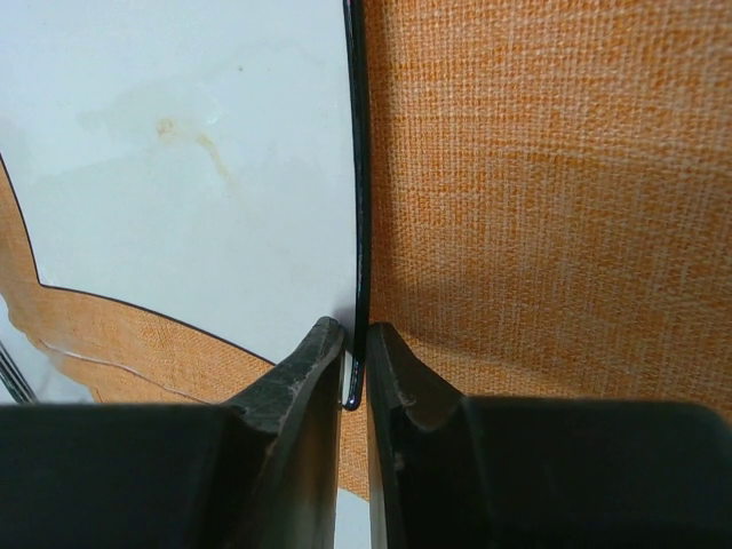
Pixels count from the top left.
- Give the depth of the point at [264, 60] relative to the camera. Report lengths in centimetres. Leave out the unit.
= 13.2
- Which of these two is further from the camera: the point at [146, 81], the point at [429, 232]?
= point at [146, 81]
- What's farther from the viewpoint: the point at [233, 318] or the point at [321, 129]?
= point at [233, 318]
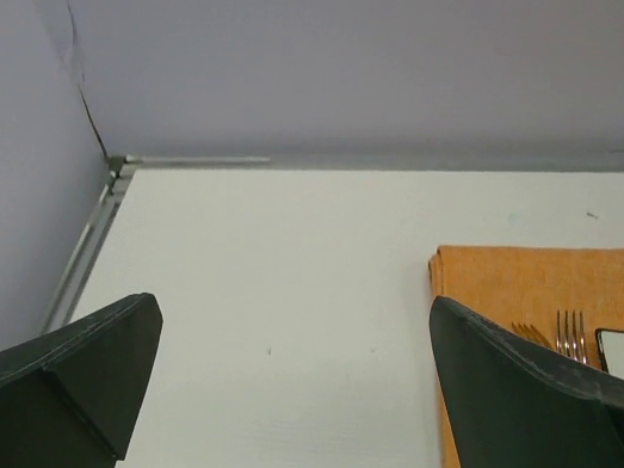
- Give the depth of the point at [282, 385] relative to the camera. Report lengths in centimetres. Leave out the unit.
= 38.5
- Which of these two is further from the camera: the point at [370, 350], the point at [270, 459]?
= point at [370, 350]
